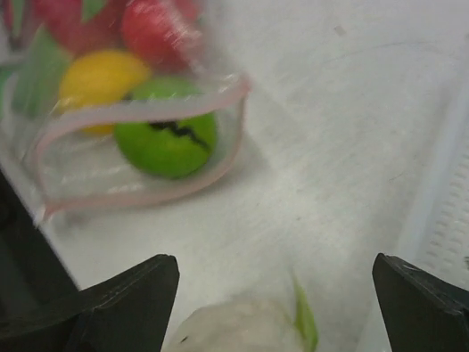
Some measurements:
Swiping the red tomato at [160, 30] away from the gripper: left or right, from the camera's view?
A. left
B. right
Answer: A
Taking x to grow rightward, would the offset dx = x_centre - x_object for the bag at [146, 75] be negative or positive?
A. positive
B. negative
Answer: A
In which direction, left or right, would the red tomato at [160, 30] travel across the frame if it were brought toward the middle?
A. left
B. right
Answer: B
